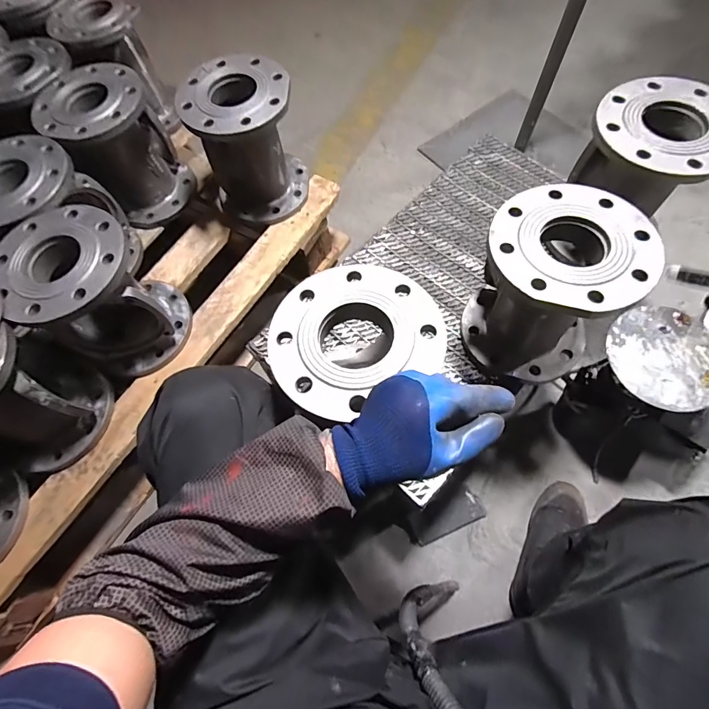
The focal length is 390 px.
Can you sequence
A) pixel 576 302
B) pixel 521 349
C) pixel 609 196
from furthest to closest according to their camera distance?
1. pixel 521 349
2. pixel 609 196
3. pixel 576 302

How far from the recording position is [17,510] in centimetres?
60.7

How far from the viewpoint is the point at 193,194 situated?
86.4 cm

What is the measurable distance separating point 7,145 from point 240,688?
834 mm

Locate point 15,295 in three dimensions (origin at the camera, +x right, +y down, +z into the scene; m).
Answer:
(-0.456, -0.079, 0.525)

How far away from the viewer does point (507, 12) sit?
130.1 cm

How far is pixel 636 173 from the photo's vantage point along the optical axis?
23.12 inches

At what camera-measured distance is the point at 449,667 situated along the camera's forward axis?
16.37 inches

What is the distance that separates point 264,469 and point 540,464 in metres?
0.649

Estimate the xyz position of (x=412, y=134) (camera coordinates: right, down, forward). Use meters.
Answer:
(0.167, -0.637, 1.128)

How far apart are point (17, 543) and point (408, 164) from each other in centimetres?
118.0

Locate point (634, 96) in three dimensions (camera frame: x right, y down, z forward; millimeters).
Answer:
(402, -371, 561)

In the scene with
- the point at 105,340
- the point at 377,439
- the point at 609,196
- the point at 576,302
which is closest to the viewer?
the point at 377,439

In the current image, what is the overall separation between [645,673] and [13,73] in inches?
46.69

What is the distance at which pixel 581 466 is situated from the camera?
774 mm

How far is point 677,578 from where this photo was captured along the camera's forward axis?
31.2cm

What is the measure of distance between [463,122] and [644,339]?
2.727 ft

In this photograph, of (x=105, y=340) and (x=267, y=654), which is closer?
(x=267, y=654)

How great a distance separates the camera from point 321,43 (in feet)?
4.345

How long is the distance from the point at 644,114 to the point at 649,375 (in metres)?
0.373

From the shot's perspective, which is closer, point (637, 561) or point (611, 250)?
point (637, 561)

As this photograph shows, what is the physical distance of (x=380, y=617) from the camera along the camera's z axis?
66.5 centimetres
